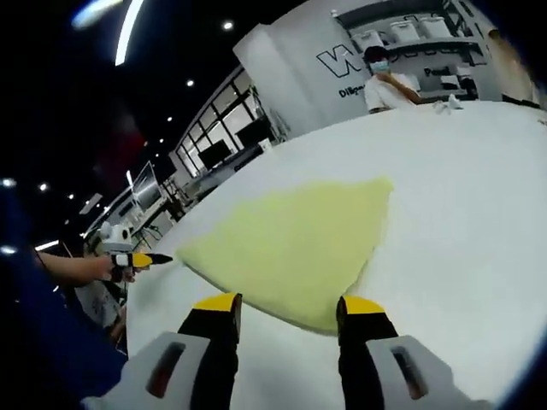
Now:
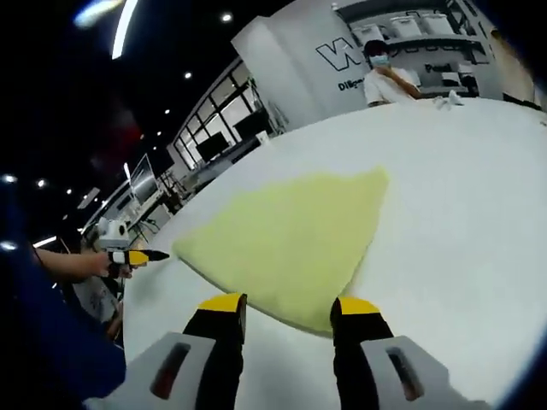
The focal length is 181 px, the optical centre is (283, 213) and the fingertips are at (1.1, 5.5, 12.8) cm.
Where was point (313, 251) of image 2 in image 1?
[318, 255]
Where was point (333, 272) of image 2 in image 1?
[336, 275]
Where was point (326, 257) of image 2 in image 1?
[331, 261]
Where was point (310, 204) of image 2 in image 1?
[315, 211]
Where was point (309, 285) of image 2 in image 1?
[314, 287]
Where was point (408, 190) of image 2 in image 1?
[409, 195]
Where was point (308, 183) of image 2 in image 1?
[313, 190]
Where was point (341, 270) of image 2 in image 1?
[345, 274]
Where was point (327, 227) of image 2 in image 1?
[333, 233]
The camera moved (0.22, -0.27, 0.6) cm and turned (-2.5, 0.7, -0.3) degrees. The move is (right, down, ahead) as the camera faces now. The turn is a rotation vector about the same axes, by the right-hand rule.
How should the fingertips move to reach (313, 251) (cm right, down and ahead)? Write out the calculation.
Same point in image 1: (318, 255)
Lens distortion: small
With the camera's turn undone = (318, 255) rotated by (2.5, -0.7, 0.3) degrees = (315, 247)
Disparity in y = 247 - 251 = -4 px, too small to triangulate
Depth ≈ 18.2 cm
Right of the camera ≈ 3.1 cm
Down from the camera ≈ 4.0 cm
From the fingertips = (right, down, depth) - fingertips = (3.1, 4.0, 18.2) - (1.1, 5.5, 12.8) = (2.0, -1.5, 5.4) cm
Is that point where the fingertips would close? no
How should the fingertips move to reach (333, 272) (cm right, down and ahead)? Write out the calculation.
Same point in image 1: (336, 275)
Lens distortion: small
With the camera's turn undone = (336, 275) rotated by (2.5, -0.7, 0.3) degrees = (333, 266)
Disparity in y = 266 - 272 = -6 px, too small to triangulate
Depth ≈ 14.9 cm
Right of the camera ≈ 4.4 cm
Down from the camera ≈ 5.2 cm
From the fingertips = (right, down, depth) - fingertips = (4.4, 5.2, 14.9) - (1.1, 5.5, 12.8) = (3.3, -0.3, 2.1) cm
Is that point where the fingertips would close? no
